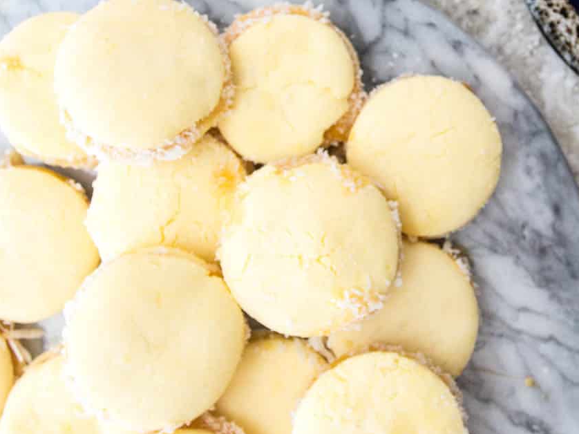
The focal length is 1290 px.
[request] Width across the round yellow cookie at [151, 341], please. Give it in centimeters. A rough figure will do. Answer in JSON.
[reply] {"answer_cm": 6}
[request] Looking at this photo, what's the depth of the round yellow cookie at [151, 341] in centimeters? A rough figure will do. Answer in JSON.
[reply] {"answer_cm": 42}
